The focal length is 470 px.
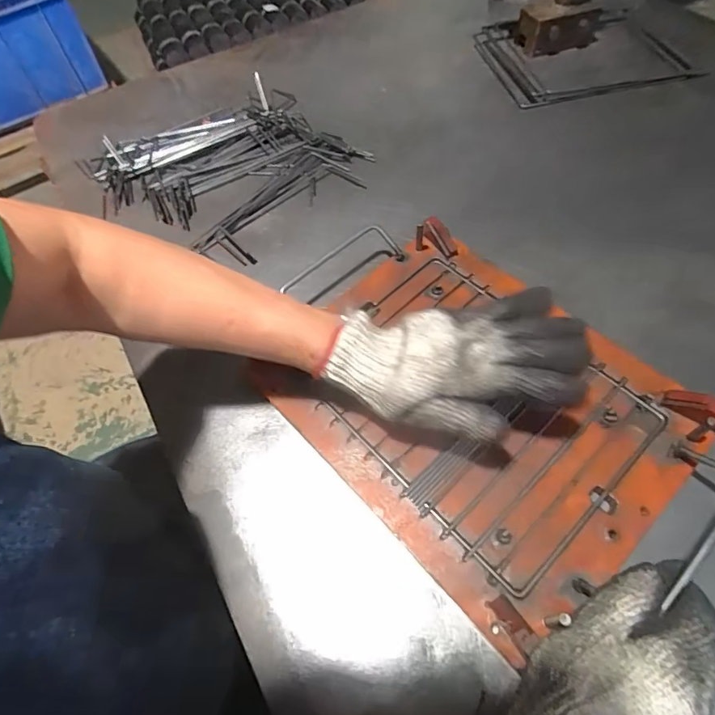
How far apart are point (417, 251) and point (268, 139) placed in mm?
279

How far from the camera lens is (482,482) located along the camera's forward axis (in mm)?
362

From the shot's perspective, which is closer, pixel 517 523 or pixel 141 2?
pixel 517 523

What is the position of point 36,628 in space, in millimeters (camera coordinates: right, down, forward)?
(-133, 112, 199)

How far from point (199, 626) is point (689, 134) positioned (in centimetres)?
72.8

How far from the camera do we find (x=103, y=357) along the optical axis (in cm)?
134.5

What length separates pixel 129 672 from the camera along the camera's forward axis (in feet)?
0.772

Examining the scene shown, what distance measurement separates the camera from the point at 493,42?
73.0cm

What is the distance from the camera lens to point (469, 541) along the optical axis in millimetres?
342

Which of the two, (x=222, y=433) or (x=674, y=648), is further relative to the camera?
(x=222, y=433)

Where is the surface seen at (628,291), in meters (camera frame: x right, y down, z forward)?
(0.265, -0.065, 0.461)

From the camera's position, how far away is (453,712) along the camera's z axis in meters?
0.308

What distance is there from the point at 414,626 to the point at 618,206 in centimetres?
49.0

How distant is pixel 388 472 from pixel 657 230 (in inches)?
16.66

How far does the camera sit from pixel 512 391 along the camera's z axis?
323mm

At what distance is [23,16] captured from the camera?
160.9 centimetres

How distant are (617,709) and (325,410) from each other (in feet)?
0.858

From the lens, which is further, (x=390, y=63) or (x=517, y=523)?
(x=390, y=63)

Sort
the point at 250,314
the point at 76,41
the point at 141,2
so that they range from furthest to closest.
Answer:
the point at 141,2, the point at 76,41, the point at 250,314

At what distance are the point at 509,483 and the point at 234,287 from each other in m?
0.249

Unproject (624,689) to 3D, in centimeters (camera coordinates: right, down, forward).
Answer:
(13.6, 16.9, 24.7)

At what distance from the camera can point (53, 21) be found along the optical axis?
166.0cm

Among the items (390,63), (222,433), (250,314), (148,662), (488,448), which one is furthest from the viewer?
(390,63)
